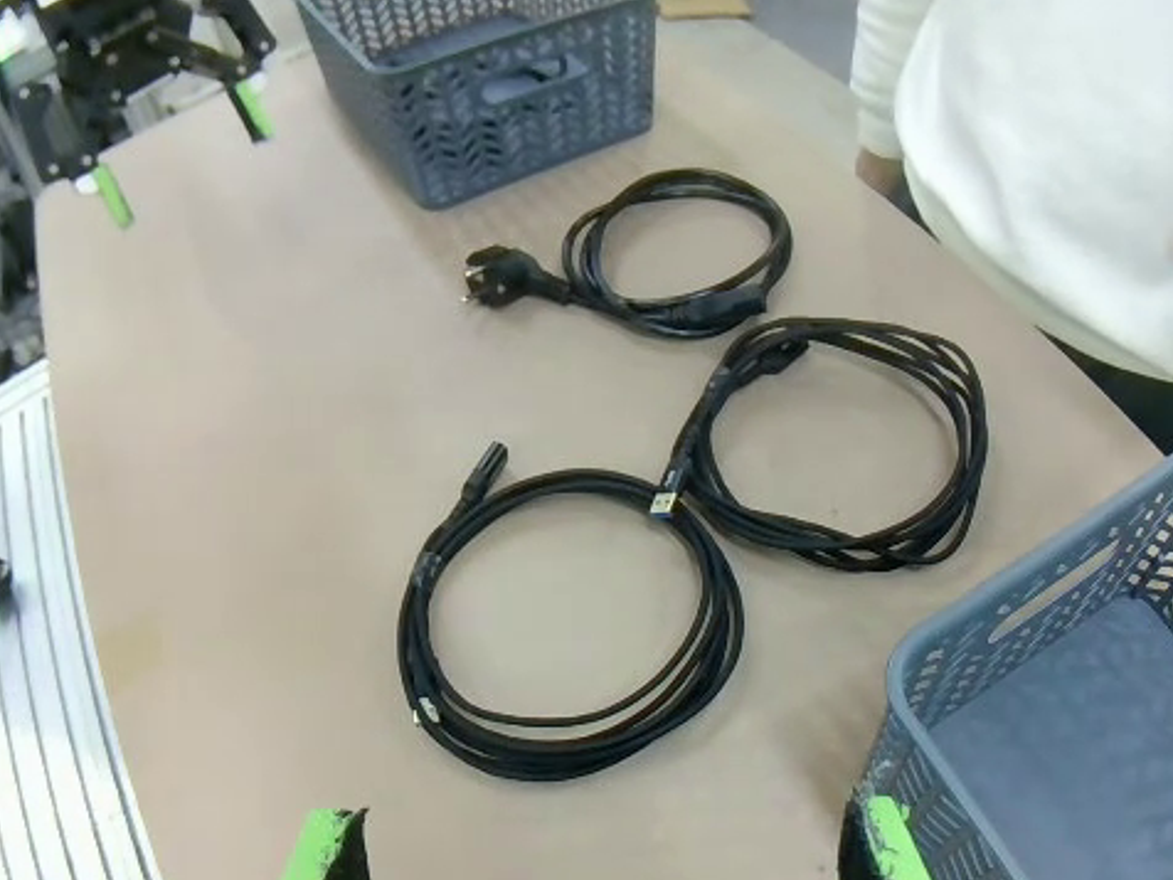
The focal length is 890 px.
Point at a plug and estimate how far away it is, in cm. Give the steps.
Pixel: (499, 274)
Opposite edges: (466, 277), (558, 277)
Apparent span = 558 - 466 = 92 px
Actual span ≈ 5.8 cm
Depth = focal length * actual span / apparent span = 890 * 5.8 / 92 = 56.1 cm
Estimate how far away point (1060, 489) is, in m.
0.458
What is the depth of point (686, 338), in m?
0.530
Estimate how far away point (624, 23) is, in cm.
55.4
